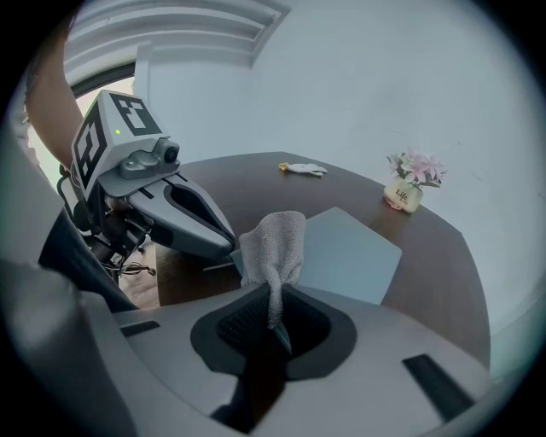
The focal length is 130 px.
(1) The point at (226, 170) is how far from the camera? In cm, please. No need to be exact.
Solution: It's roughly 49 cm from the lens.
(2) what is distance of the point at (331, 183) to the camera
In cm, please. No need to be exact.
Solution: Depth: 43 cm.
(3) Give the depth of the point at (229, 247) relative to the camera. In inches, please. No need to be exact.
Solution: 5 in or so.
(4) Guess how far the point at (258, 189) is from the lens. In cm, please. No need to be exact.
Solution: Roughly 35 cm.
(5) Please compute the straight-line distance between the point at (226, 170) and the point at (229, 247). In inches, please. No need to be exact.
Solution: roughly 18 in
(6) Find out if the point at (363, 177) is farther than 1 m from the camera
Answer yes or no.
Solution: no
